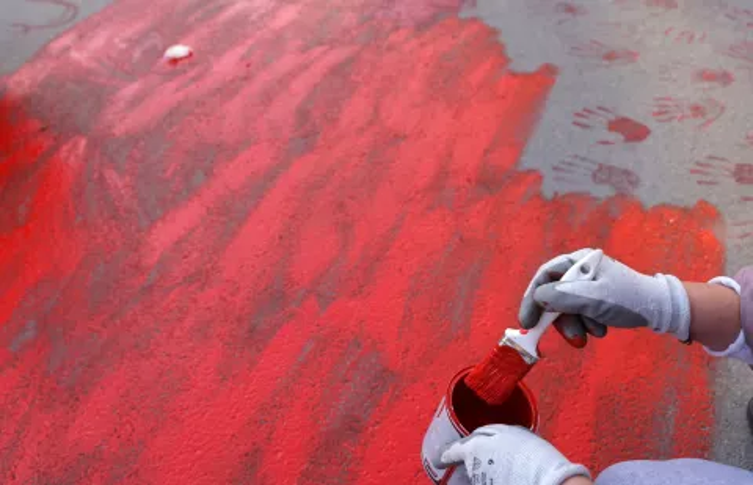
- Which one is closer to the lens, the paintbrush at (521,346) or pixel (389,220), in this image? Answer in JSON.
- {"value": "paintbrush at (521,346)"}
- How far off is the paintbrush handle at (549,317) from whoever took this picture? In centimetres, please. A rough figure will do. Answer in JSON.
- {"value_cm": 106}
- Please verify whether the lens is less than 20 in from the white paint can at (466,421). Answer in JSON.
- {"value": false}
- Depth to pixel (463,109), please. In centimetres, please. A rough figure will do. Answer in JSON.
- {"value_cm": 162}
